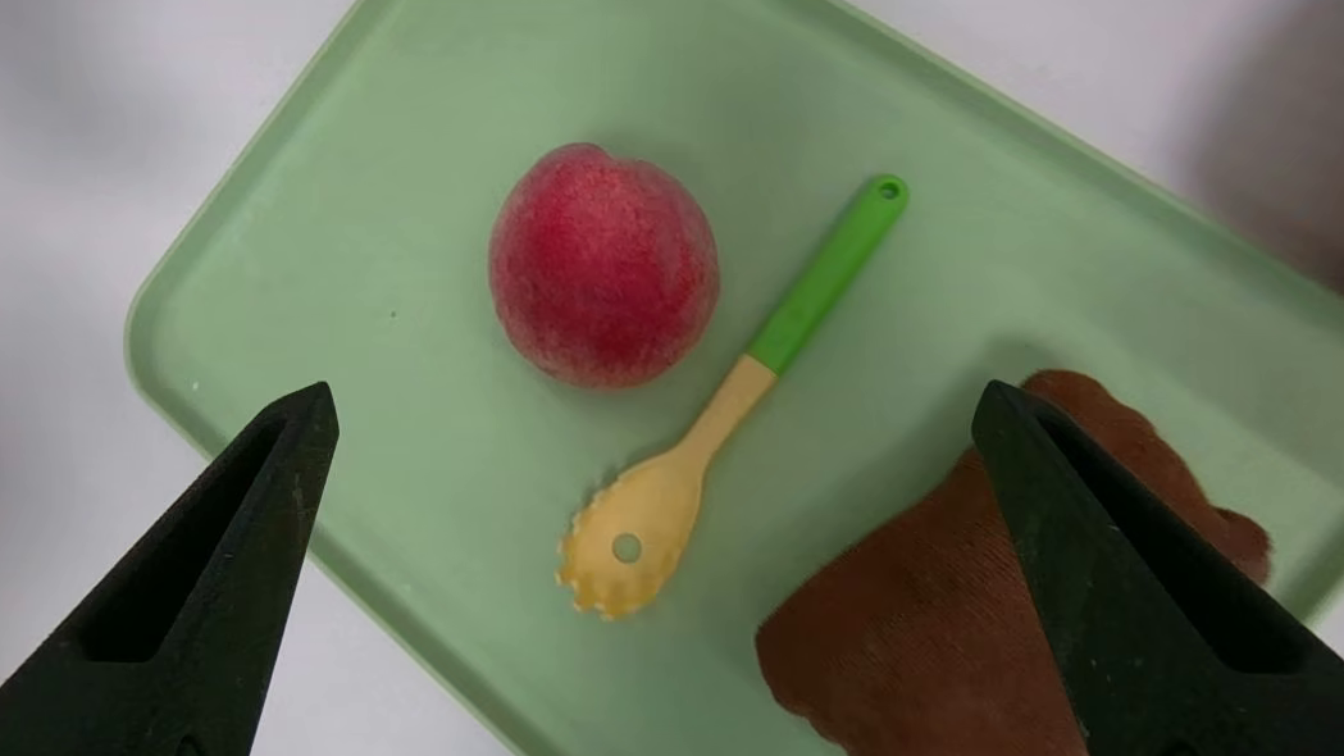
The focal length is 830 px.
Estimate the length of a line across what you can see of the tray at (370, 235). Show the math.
True size ≈ 27.6 cm
Edge pixels: (511, 750), (1004, 98)
Size in the image = √((1004 - 511)² + (750 - 98)²) = 817 px
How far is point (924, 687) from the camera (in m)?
0.21
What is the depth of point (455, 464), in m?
0.30
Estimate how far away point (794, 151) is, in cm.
29.2
